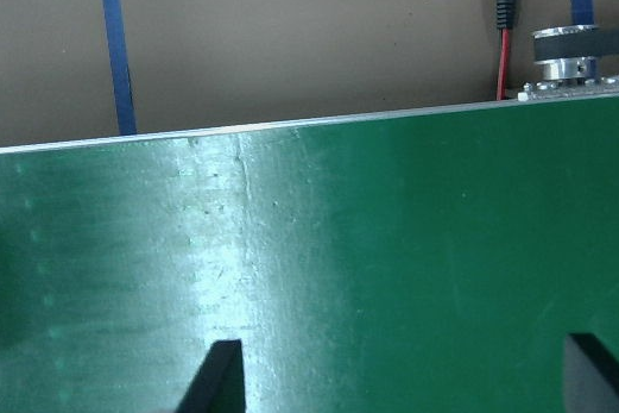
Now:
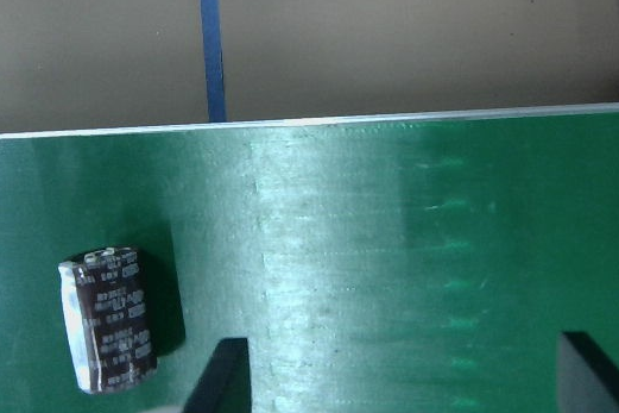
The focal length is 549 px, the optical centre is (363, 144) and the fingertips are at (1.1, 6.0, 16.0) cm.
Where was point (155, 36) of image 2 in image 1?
[61, 54]
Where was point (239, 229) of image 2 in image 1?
[167, 234]
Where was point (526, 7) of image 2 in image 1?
[406, 19]
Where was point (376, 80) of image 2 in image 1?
[277, 89]
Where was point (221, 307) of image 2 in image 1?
[160, 309]
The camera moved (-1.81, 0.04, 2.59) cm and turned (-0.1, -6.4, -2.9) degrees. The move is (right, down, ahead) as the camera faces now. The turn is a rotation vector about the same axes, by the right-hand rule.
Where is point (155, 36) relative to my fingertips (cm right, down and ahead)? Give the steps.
Match in image 1: (61, 54)
Lens distortion: small
With the camera's turn undone = (61, 54) rotated by (0.1, 6.4, 2.9) degrees = (141, 45)
Disparity in x = 141 - 155 = -14 px
Pixels from centre = 141 - 363 = -222 px
Depth = (focal length * move right - pixels from centre * move ahead) / disparity = (549 * (-1.81) - (-222) * 2.59) / (-14) = (-993.69 - (-574.98)) / (-14) = -418.71 / (-14) = 29.9 cm
Right of the camera = (x - centre x) * depth / focal length = (155 - 363) * 29.9 / 549 = -11.3 cm
Down from the camera = (y - centre y) * depth / focal length = (36 - 144) * 29.9 / 549 = -5.9 cm
From the fingertips = (right, down, depth) - fingertips = (-11.3, -5.9, 29.9) - (1.1, 6.0, 16.0) = (-12.4, -11.9, 13.9) cm
Would the fingertips close on that exact spot? no
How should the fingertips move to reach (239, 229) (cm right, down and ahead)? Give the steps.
Match in image 1: (167, 234)
Lens distortion: small
With the camera's turn undone = (167, 234) rotated by (0.1, 6.4, 2.9) degrees = (230, 222)
Disparity in x = 230 - 239 = -9 px, too small to triangulate
Estimated depth ≈ 22.3 cm
Right of the camera = (x - centre x) * depth / focal length = (239 - 363) * 22.3 / 549 = -5.0 cm
Down from the camera = (y - centre y) * depth / focal length = (229 - 144) * 22.3 / 549 = 3.5 cm
From the fingertips = (right, down, depth) - fingertips = (-5.0, 3.5, 22.3) - (1.1, 6.0, 16.0) = (-6.1, -2.5, 6.3) cm
Would the fingertips close on that exact spot? no
